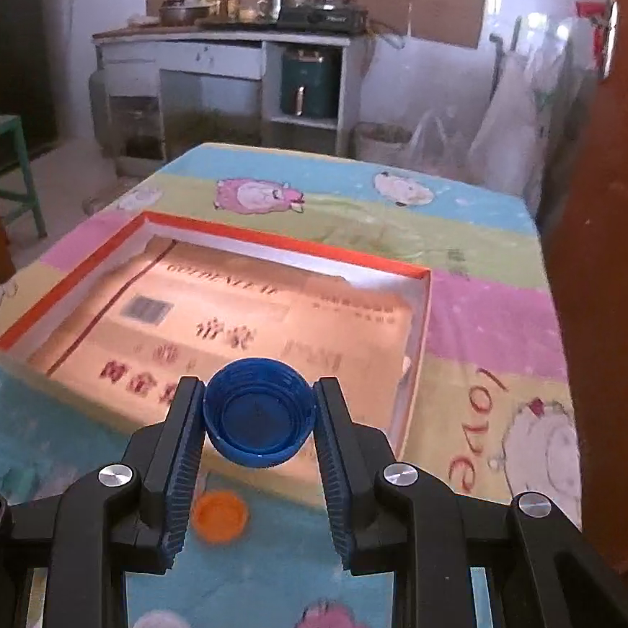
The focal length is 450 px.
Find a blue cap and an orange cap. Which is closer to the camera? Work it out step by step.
Blue cap: pixel (259, 417), depth ~ 11.8 cm
Orange cap: pixel (220, 512), depth ~ 22.6 cm
Compare the depths: 11.8 < 22.6
Closer to the camera: blue cap
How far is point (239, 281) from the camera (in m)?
0.412
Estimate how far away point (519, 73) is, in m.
1.191
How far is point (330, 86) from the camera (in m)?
1.674
